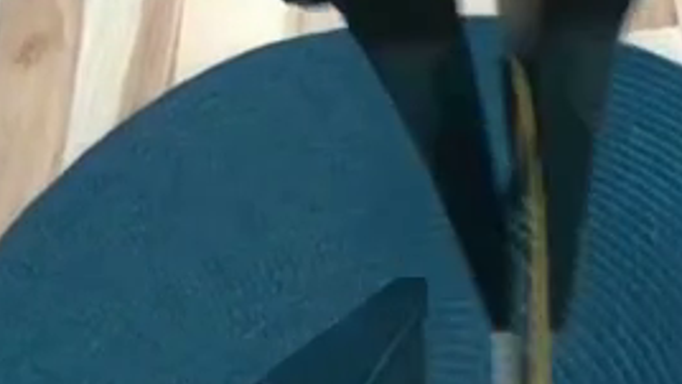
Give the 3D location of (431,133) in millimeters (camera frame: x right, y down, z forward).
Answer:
(15, -10, 138)

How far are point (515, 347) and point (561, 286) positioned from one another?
1.4 cm

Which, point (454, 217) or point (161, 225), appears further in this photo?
point (161, 225)

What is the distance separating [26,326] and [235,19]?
0.152m

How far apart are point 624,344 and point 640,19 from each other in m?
0.145

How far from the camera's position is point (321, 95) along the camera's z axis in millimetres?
353

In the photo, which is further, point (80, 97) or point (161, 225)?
point (80, 97)

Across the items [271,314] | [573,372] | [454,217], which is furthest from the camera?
[271,314]

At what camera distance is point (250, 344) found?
0.313 meters

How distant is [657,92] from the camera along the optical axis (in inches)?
12.63

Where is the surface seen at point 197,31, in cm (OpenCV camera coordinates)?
(-6.1, -7.1, 38.4)

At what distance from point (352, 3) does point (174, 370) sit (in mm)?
217

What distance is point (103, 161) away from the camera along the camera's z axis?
14.24 inches

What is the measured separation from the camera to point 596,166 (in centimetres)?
31.3

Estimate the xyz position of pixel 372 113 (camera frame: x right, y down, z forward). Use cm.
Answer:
(1.4, -3.2, 34.4)

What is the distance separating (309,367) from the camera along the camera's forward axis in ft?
0.261

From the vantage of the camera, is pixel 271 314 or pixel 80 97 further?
pixel 80 97

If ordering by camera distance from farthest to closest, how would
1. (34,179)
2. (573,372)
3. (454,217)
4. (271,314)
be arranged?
1. (34,179)
2. (271,314)
3. (573,372)
4. (454,217)

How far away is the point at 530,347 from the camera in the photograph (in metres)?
0.144

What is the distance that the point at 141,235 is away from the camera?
0.343m

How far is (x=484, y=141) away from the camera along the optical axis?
0.138 metres

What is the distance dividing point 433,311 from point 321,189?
0.068m

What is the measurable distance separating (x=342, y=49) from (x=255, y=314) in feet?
0.389
